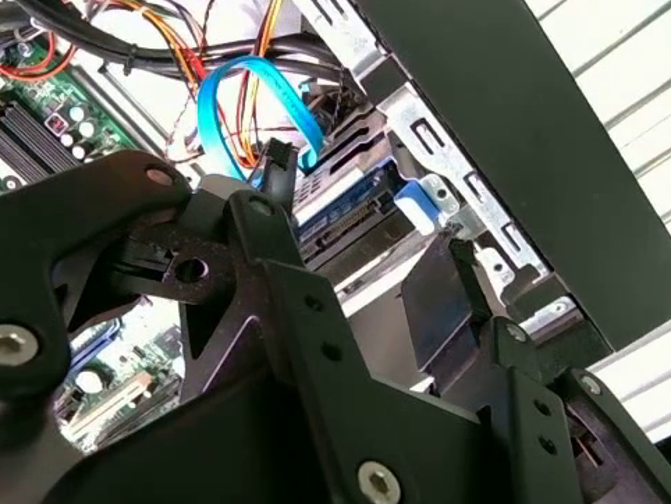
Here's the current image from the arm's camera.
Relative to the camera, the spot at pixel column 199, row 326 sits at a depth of 0.11 metres.
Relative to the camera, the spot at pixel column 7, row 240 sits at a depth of 0.07 metres.
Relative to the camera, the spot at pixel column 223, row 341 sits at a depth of 0.10 metres.
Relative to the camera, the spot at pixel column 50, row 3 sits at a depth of 0.23 metres.
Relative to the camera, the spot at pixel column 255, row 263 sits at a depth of 0.09 metres.
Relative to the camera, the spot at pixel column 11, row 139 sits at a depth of 0.33 metres.
